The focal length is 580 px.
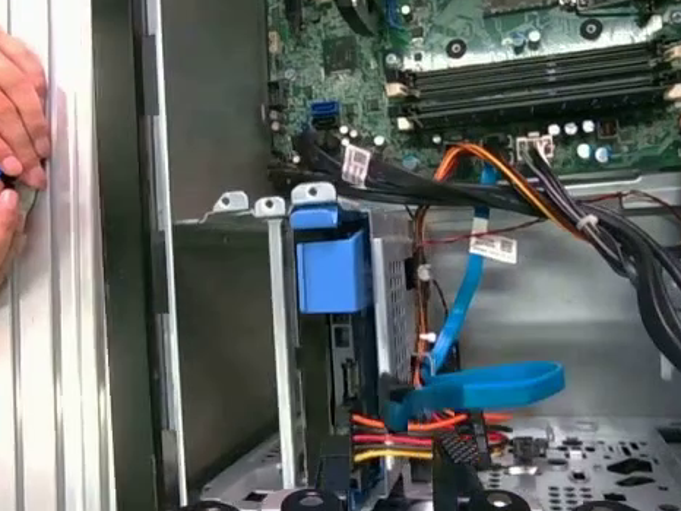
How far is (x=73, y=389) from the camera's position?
17.80 inches

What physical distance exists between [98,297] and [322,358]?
0.938 ft

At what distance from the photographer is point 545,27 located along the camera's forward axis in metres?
0.324

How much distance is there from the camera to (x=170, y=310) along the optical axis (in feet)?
0.742

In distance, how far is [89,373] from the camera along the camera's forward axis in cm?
44.7

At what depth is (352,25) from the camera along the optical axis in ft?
1.034

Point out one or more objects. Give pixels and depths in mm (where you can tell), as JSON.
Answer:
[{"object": "blue cable", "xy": [478, 386]}, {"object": "disk", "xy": [341, 371], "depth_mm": 222}]

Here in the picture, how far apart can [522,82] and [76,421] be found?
1.318ft

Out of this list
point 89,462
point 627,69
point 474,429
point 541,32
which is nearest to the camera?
point 474,429

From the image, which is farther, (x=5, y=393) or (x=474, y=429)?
(x=5, y=393)

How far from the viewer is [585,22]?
317mm

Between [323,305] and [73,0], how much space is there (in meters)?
0.379

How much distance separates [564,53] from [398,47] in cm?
9.8

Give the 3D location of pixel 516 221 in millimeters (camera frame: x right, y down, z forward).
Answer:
(90, -18, 294)

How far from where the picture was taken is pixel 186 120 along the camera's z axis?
10.36 inches

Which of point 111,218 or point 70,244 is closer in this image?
point 111,218

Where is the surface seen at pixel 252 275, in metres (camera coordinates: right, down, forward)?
(-0.052, 0.012, 0.347)

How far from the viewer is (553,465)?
296mm
